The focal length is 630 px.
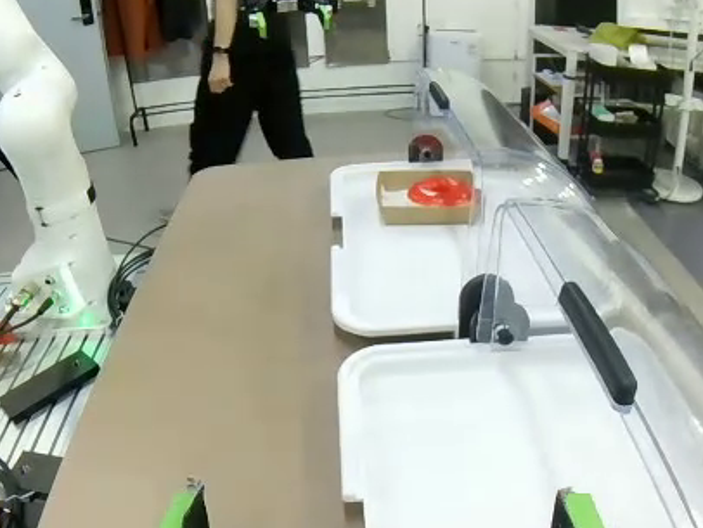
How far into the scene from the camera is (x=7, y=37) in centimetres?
76.4

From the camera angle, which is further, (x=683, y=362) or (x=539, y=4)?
(x=539, y=4)

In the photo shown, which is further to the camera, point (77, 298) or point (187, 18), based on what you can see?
point (187, 18)

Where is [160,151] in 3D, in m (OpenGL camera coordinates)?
(-1.241, 0.750, -3.934)

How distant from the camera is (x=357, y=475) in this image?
45.5 centimetres

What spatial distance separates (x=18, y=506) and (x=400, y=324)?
477 mm

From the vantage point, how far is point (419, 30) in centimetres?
403.8

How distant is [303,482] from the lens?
1.582ft

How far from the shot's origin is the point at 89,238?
3.115 feet

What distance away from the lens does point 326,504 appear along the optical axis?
461 mm

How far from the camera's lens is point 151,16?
379.3 cm

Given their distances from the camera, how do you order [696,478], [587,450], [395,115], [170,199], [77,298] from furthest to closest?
[395,115] → [170,199] → [77,298] → [587,450] → [696,478]

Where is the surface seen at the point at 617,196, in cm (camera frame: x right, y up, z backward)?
(136.2, 36.8, -302.7)

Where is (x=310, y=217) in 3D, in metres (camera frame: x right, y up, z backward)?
(-0.059, 0.068, -0.905)

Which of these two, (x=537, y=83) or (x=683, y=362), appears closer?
(x=683, y=362)

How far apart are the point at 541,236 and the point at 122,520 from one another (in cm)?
38.9

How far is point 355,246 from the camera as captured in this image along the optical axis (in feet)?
2.64

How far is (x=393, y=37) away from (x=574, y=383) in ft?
12.79

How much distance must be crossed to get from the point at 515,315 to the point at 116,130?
158.64 inches

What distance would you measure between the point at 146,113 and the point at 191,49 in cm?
58.1

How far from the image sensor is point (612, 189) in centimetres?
304.6

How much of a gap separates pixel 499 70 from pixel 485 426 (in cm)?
403.8

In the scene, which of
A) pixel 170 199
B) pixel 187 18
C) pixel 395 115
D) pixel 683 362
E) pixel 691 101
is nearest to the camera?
pixel 683 362
